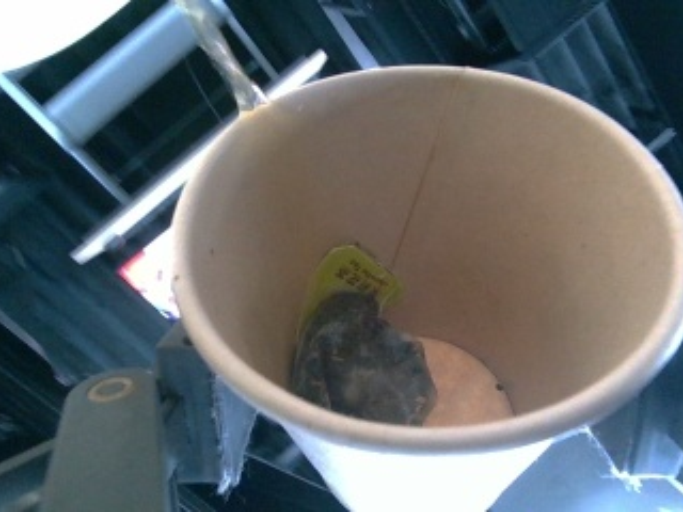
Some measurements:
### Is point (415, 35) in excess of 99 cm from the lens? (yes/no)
Yes.

